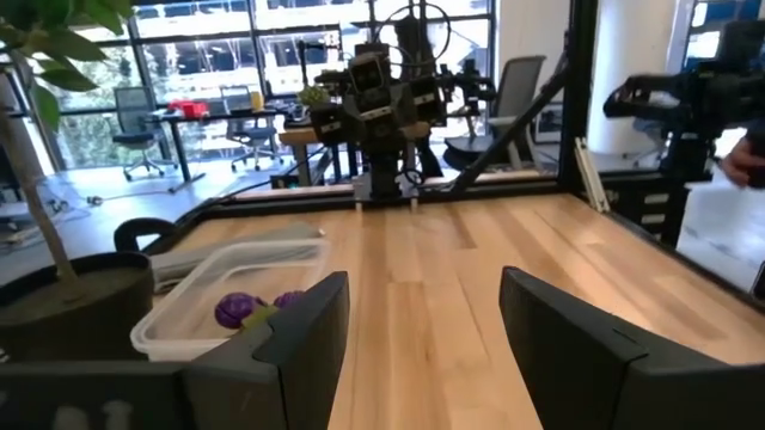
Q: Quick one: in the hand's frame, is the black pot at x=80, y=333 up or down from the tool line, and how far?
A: A correction of 12.8cm down.
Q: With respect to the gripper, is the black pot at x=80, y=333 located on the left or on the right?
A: Left, no doubt.
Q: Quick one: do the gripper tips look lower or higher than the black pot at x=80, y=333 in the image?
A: In the image, the gripper tips appear higher than the black pot at x=80, y=333.
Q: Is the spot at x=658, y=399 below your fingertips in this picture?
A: Yes.
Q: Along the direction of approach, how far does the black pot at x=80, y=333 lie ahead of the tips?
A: 14.9cm along the approach axis.
